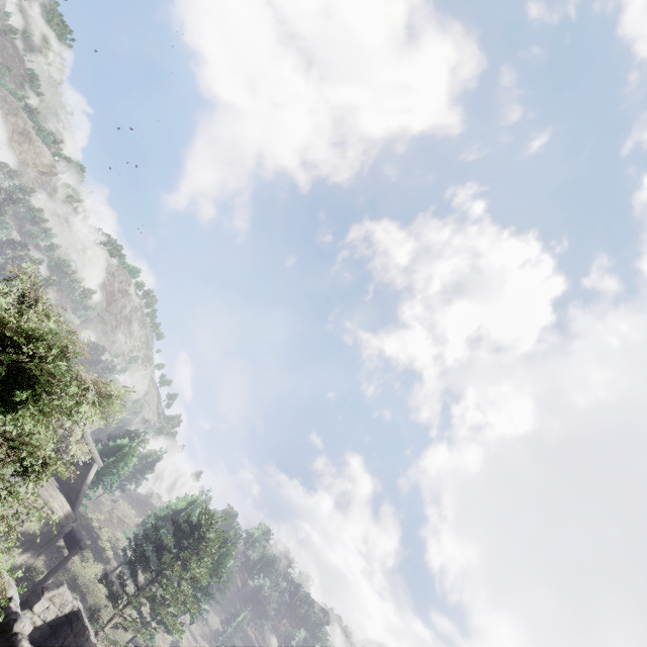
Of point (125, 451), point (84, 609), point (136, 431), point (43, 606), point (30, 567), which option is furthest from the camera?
point (136, 431)

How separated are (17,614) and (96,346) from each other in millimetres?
88243

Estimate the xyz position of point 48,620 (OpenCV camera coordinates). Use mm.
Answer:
(-9361, 10082, 10992)

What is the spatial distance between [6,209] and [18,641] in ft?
298

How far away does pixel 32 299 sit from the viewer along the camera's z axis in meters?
6.89

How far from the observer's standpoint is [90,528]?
4062cm

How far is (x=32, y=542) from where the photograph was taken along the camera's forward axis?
1953 cm

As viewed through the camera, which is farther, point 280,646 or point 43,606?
point 280,646

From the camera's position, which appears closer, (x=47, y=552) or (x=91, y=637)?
(x=91, y=637)

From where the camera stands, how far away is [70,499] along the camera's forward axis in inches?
890

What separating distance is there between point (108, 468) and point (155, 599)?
52.3ft

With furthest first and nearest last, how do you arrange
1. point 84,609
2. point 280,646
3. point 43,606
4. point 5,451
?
point 280,646 > point 84,609 > point 43,606 > point 5,451

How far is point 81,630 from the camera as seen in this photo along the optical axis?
1108 cm

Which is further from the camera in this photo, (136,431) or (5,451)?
(136,431)

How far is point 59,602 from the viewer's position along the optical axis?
11.2 metres

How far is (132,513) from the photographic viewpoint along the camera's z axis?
73625mm

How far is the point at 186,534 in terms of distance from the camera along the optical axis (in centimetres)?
2150

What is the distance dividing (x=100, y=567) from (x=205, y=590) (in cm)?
1670

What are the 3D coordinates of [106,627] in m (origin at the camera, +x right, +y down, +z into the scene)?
(-12.97, 18.16, 19.34)

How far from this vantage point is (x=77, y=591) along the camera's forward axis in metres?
26.3

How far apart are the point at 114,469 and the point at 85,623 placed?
82.3ft

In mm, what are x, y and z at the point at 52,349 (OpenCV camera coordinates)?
(-4244, 403, 5059)

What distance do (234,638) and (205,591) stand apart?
36.9 meters
